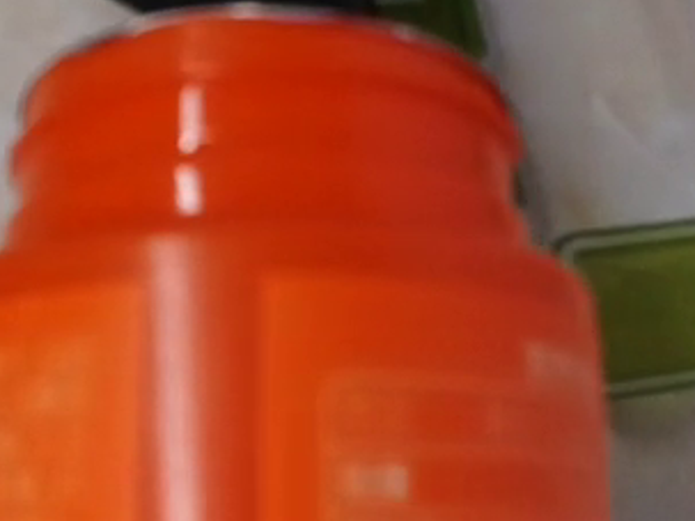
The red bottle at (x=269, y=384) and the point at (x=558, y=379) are 20 millimeters apart.
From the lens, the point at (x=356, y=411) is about 66 millimeters away.
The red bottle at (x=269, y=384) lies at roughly 66 millimeters from the camera.
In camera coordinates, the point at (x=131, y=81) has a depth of 78 millimeters.
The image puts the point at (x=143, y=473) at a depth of 65 millimeters.
